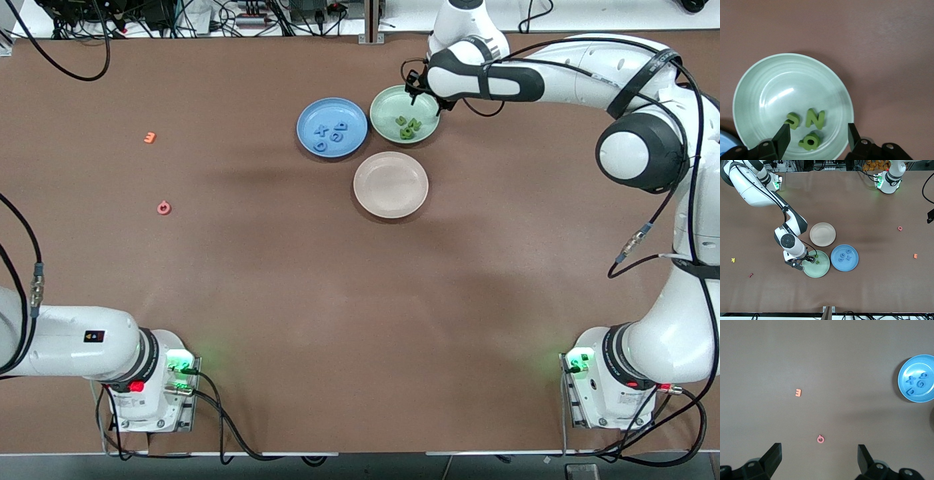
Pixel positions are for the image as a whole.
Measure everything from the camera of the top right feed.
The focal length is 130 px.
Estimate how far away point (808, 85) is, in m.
0.217
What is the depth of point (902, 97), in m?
0.207
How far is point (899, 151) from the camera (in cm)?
9.6
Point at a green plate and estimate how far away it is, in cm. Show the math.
Position in the image: (770, 80)
Edge pixels: (732, 106), (852, 106)
Size in pixels = 852 − 732 = 120 px
Real size ≈ 19.4 cm
Depth = focal length × real size / size in pixels = 130 × 19.4 / 120 = 21.0 cm
